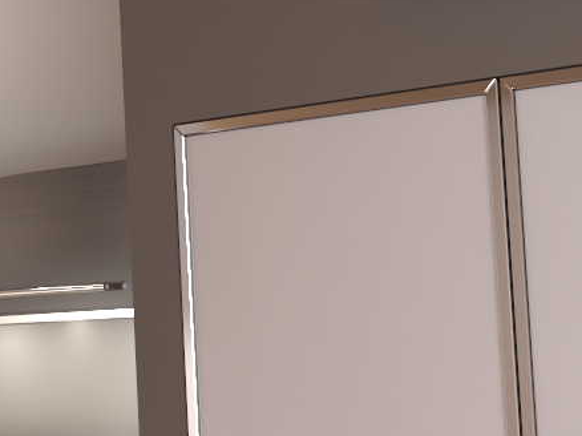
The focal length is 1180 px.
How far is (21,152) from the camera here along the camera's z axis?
3.06 metres

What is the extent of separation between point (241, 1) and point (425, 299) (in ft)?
1.92

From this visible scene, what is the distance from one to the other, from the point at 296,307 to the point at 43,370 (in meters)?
0.89

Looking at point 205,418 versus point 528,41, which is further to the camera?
point 205,418

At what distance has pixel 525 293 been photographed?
1656 millimetres

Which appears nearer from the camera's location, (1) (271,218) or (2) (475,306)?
(2) (475,306)

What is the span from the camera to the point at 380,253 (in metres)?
1.80

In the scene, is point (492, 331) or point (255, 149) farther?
point (255, 149)

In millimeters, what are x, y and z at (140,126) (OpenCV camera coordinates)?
(-254, -155, 2059)

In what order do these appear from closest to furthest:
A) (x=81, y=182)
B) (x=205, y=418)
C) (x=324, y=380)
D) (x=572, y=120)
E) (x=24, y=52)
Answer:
(x=572, y=120), (x=324, y=380), (x=205, y=418), (x=81, y=182), (x=24, y=52)

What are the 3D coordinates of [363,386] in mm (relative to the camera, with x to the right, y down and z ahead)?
(111, 258, 1809)

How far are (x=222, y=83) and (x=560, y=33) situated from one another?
0.59 metres

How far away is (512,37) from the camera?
1674mm

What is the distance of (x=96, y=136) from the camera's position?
9.61 feet

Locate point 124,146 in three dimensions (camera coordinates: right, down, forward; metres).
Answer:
(-0.39, -0.17, 2.88)

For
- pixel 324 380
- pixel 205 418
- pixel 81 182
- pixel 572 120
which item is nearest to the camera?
pixel 572 120

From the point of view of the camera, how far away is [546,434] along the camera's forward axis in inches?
64.5

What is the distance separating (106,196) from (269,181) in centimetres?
66

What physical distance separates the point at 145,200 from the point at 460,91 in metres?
0.61

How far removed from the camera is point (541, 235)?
1.65 meters

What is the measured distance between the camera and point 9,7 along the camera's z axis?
3.10 m

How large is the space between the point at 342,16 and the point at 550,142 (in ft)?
1.32

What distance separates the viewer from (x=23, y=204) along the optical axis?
8.57 feet
